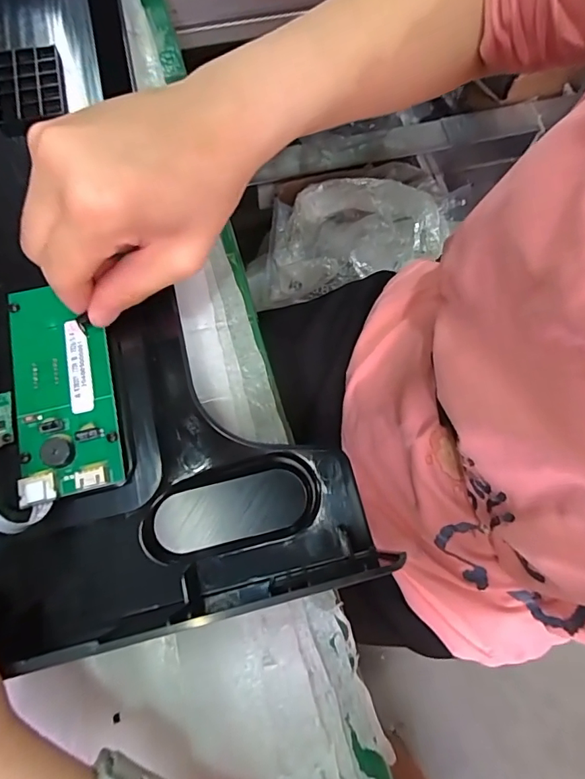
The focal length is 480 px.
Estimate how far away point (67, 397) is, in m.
0.23
